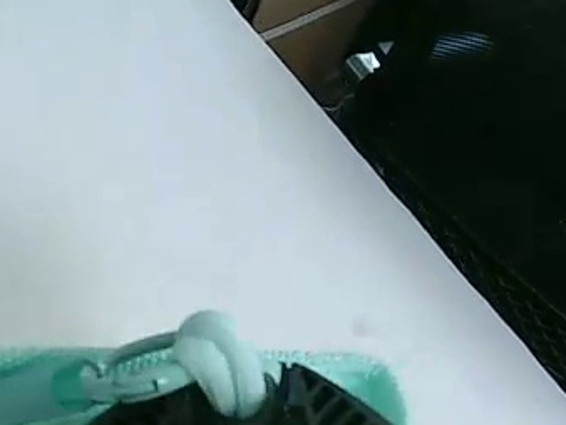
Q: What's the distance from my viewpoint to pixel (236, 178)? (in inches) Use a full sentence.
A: Pixel (236, 178) has a depth from the camera of 18.5 in.
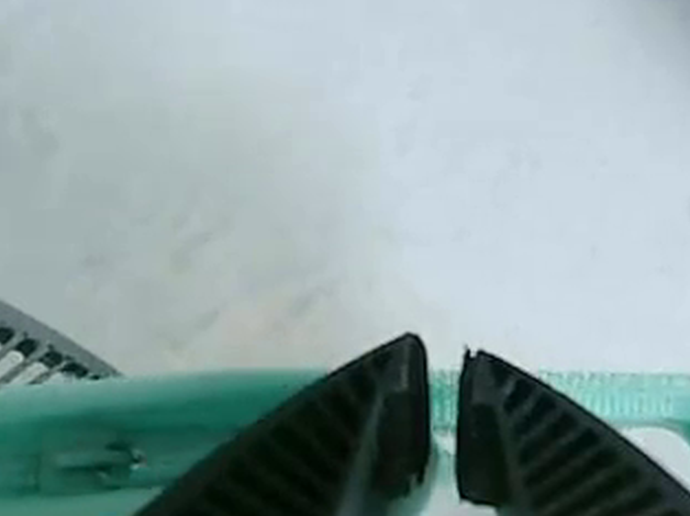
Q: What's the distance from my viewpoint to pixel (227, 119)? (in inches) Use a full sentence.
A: Pixel (227, 119) has a depth from the camera of 15.2 in.
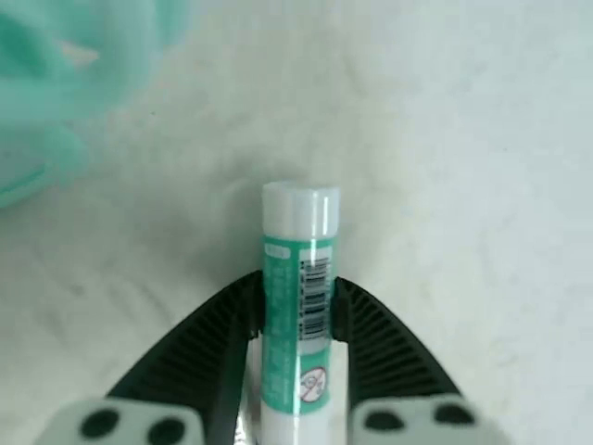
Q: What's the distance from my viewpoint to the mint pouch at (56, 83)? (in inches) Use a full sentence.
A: The mint pouch at (56, 83) has a depth from the camera of 4.6 in.
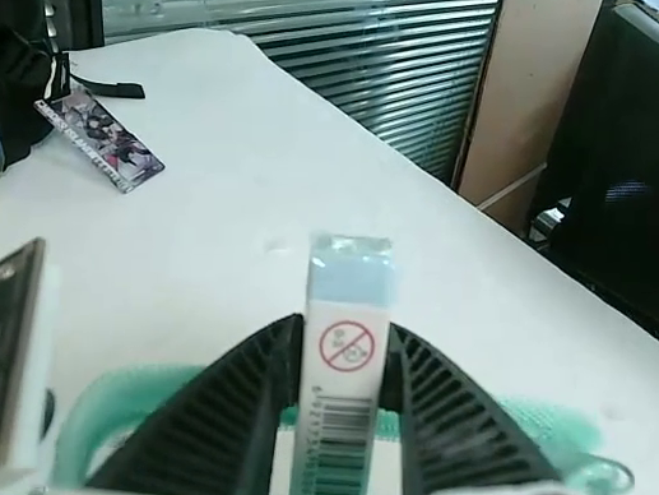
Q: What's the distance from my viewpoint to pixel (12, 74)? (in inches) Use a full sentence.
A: Pixel (12, 74) has a depth from the camera of 16.5 in.
